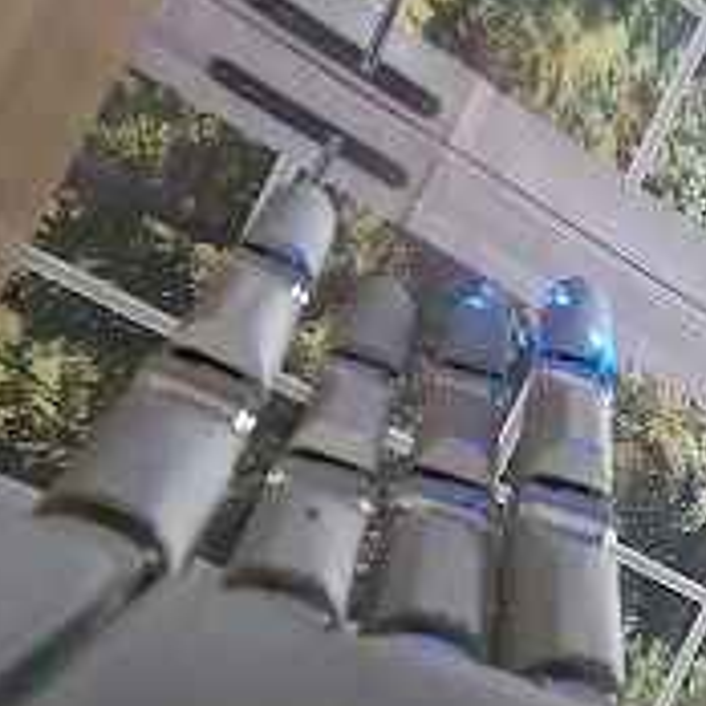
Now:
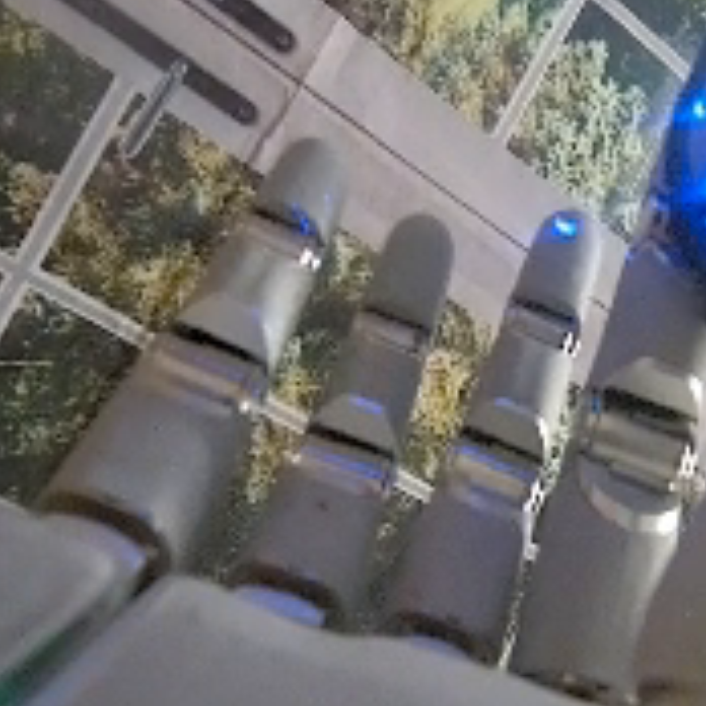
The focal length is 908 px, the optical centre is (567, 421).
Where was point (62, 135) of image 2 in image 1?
[235, 214]
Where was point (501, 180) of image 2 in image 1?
[637, 218]
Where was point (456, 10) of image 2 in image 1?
[587, 58]
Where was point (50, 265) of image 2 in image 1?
hidden
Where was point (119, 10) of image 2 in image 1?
[281, 93]
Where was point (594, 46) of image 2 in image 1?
out of view
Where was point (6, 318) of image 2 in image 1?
hidden
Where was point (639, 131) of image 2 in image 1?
out of view
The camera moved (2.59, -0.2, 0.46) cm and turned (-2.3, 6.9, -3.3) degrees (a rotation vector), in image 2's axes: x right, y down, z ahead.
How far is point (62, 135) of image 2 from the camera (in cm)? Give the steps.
Same point in image 1: (235, 214)
Lens distortion: small, but non-square pixels can throw off triangulation
Estimated depth ≈ 50.2 cm
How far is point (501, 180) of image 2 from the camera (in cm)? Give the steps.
Same point in image 1: (637, 218)
Lens distortion: small, but non-square pixels can throw off triangulation
Estimated depth ≈ 60.3 cm
